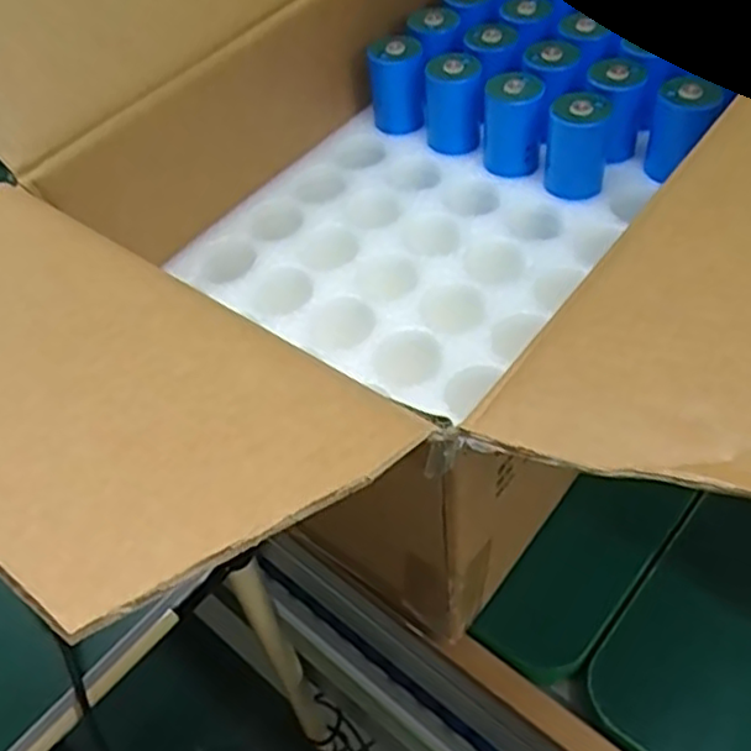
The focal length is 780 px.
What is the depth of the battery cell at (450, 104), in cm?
57.6
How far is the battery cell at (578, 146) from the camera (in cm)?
52.5
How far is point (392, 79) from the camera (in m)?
0.57
